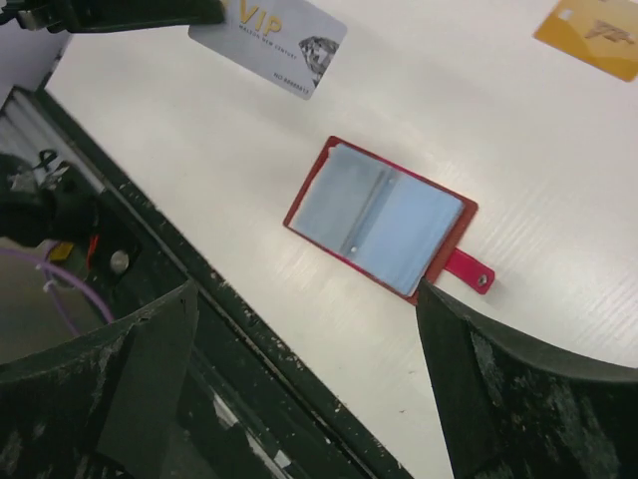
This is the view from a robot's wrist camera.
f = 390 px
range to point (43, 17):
8 in
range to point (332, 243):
15 in
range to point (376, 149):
15 in
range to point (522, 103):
13 in
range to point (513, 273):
13 in
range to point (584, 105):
12 in
